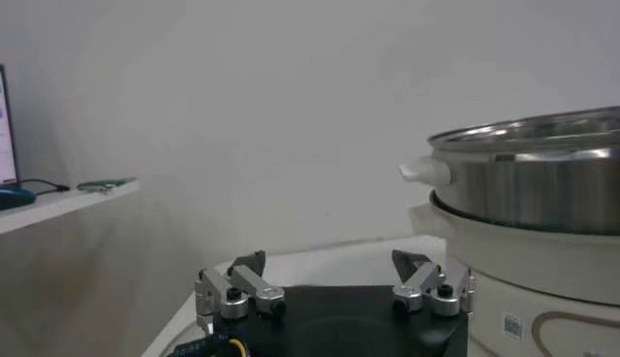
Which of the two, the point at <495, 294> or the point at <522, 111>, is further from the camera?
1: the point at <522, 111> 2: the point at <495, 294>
1
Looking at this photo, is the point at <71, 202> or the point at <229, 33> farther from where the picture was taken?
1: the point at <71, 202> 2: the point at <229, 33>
2
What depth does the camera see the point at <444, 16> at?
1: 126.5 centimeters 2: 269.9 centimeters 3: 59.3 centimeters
3
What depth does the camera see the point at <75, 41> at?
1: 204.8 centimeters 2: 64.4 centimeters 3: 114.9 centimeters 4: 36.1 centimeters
2
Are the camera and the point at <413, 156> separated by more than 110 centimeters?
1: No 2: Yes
1
